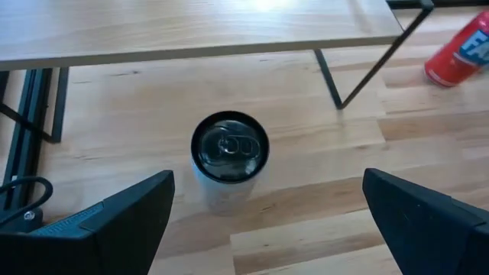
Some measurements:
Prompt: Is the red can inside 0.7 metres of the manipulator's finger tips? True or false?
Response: True.

